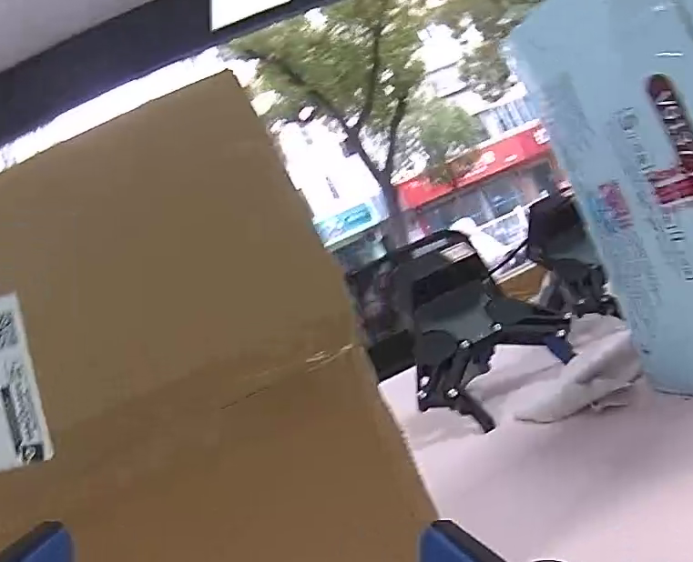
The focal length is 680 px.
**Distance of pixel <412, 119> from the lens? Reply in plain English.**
Pixel <412, 119> lies at roughly 409.3 centimeters from the camera.

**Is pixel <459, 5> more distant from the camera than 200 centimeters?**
Yes

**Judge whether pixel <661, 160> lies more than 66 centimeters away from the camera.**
No

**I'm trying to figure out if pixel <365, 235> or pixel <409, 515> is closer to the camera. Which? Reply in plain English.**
Comparing pixel <365, 235> with pixel <409, 515>, the nearer to the camera is pixel <409, 515>.

